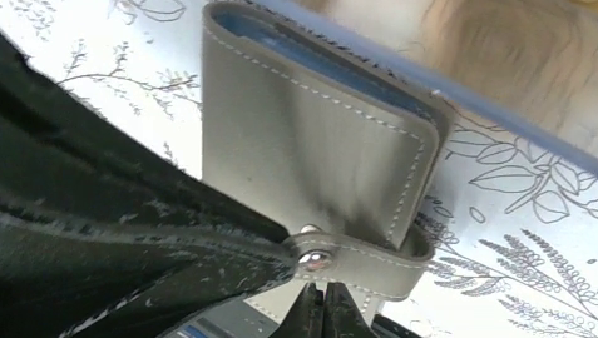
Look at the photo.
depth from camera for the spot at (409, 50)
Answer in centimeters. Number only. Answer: 14
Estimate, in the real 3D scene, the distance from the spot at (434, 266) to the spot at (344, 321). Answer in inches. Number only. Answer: 3
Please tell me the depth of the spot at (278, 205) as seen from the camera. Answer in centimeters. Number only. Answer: 17
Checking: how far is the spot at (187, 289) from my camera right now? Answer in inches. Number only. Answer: 5
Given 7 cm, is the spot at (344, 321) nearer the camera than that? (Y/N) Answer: N
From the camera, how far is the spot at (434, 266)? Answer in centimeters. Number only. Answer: 17
